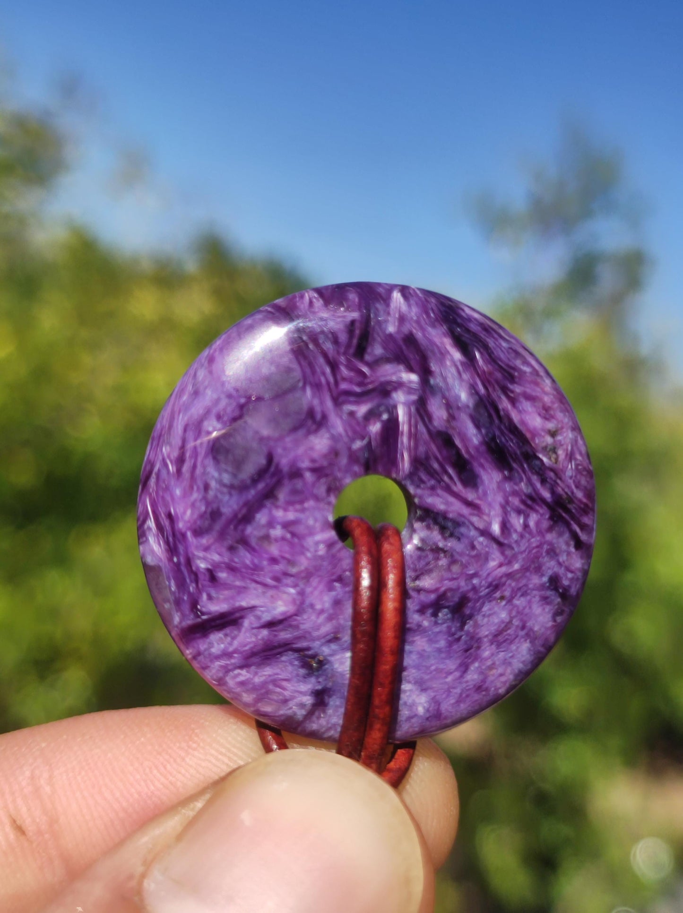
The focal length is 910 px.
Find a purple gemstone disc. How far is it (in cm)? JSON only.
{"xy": [332, 435], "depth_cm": 6.9}
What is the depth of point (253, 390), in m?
0.069
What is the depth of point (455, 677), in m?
0.071
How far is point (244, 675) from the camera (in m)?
0.071
